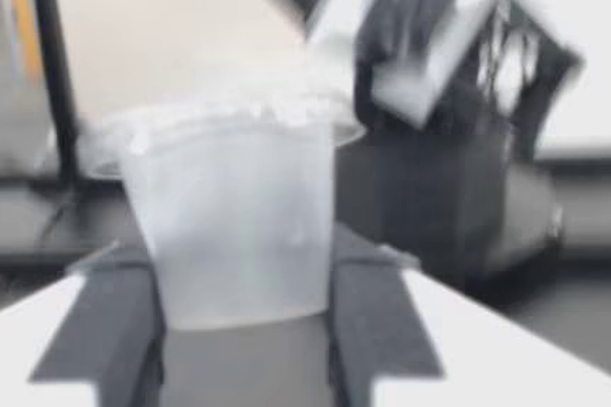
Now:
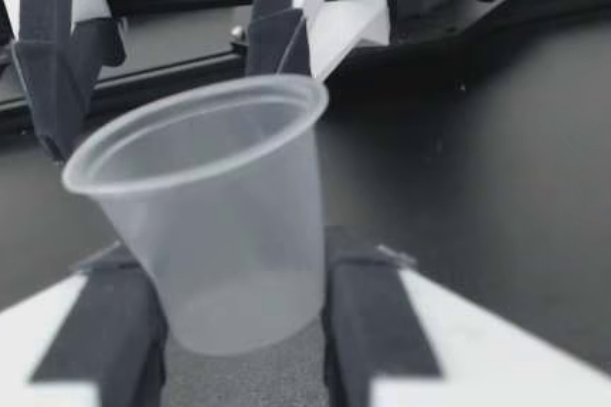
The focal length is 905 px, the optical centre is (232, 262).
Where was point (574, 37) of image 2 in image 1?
[590, 287]
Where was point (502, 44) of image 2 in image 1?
[525, 280]
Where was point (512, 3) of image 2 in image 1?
[540, 248]
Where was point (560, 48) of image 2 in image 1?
[577, 294]
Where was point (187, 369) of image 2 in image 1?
out of view
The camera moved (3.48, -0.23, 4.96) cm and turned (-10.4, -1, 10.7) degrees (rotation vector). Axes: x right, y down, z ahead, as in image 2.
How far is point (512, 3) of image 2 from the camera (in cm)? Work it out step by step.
Match in image 1: (540, 248)
Lens distortion: small
Without the rotation = (540, 248) rotated by (10.4, 1, -10.7) degrees = (542, 21)
Parallax in x = 542 - 512 = 30 px
Pixels from centre = 542 - 232 = 310 px
Depth = (focal length * move right - pixels from centre * move ahead) / parallax = (905 * 3.48 - 310 * 4.96) / 30 = (3149.4 - 1537.6) / 30 = 1611.8 / 30 = 53.7 cm
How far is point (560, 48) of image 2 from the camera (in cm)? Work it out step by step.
Match in image 1: (577, 294)
Lens distortion: small
Without the rotation = (577, 294) rotated by (10.4, 1, -10.7) degrees = (586, 61)
Parallax in x = 586 - 560 = 26 px
Pixels from centre = 586 - 232 = 354 px
Depth = (focal length * move right - pixels from centre * move ahead) / parallax = (905 * 3.48 - 354 * 4.96) / 26 = (3149.4 - 1755.84) / 26 = 1393.56 / 26 = 53.6 cm
